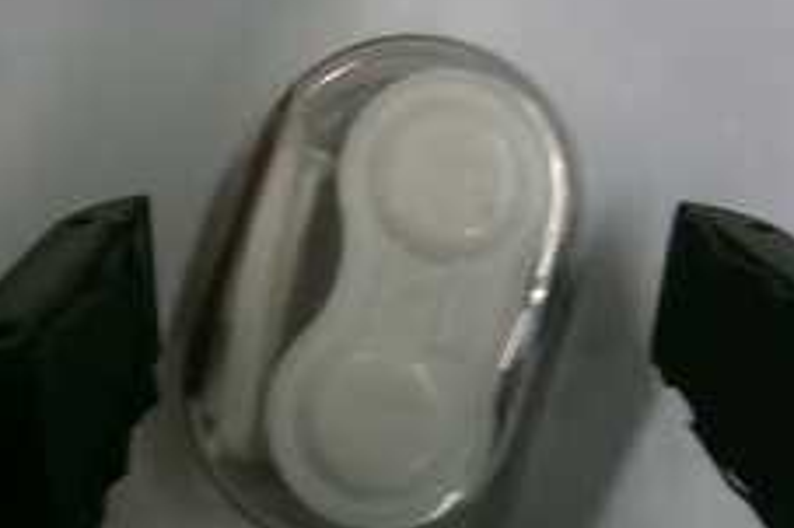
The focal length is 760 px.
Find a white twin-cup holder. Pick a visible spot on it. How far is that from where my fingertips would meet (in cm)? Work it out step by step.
Where the fingertips would meet: pixel (404, 274), depth ≈ 11.4 cm
White twin-cup holder: pixel (383, 295), depth ≈ 9.0 cm
Ahead = object depth - fingertip depth = 9.0 - 11.4 = -2.4 cm
Right of the fingertips ≈ -0.4 cm
Down from the fingertips ≈ 0.1 cm
Total distance = √(ahead² + right² + down²) = √((-2.4)² + (-0.4)² + 0.1²) = 2.4 cm
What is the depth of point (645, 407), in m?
0.107
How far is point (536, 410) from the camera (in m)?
0.107
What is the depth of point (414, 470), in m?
0.090
